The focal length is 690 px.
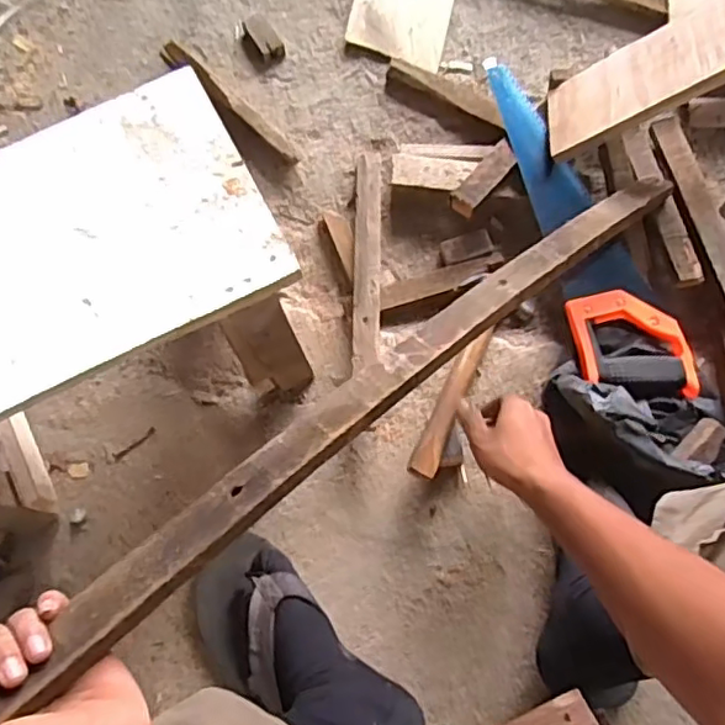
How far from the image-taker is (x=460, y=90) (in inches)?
33.97

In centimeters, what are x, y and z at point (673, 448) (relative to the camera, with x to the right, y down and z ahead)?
(32.9, 9.0, 71.9)

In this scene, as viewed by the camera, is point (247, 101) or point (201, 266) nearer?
point (201, 266)

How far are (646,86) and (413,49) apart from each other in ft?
1.033

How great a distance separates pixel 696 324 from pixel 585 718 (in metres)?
0.421

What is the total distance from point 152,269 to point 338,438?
0.664 ft

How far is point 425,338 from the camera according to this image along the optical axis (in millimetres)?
553

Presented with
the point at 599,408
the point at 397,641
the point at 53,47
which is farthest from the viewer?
the point at 53,47

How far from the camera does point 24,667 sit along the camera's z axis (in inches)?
15.37

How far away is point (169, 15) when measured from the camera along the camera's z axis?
929 millimetres

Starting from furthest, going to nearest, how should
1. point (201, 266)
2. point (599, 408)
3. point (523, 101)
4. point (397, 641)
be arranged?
point (523, 101), point (397, 641), point (599, 408), point (201, 266)

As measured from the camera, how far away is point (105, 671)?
42.3 centimetres

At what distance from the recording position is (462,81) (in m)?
0.867

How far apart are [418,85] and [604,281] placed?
0.345 metres

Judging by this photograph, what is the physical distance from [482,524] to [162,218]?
44.6 centimetres

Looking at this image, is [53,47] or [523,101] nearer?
[523,101]

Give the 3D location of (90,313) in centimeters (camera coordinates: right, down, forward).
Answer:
(-20.8, -3.8, 53.4)

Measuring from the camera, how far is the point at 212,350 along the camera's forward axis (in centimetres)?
80.0

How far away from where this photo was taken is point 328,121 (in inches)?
34.48

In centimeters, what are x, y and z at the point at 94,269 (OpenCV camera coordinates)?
(-21.1, -7.4, 54.7)

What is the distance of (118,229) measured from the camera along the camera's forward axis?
556 mm

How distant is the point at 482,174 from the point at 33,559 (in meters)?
0.647

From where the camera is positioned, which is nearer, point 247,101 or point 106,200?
point 106,200
